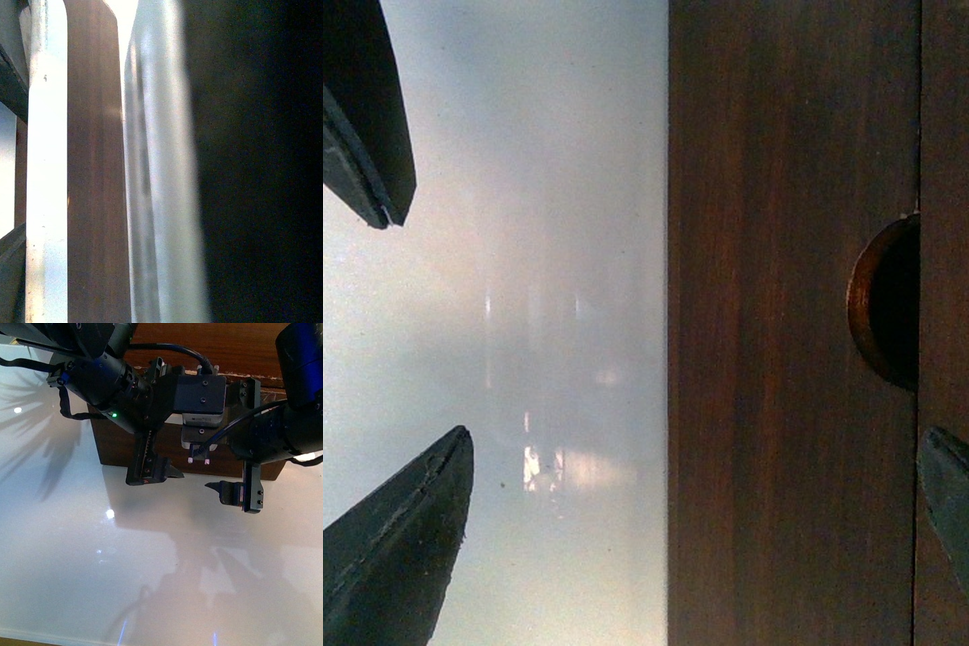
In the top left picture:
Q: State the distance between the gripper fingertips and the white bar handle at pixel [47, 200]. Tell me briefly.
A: Roughly 41 mm.
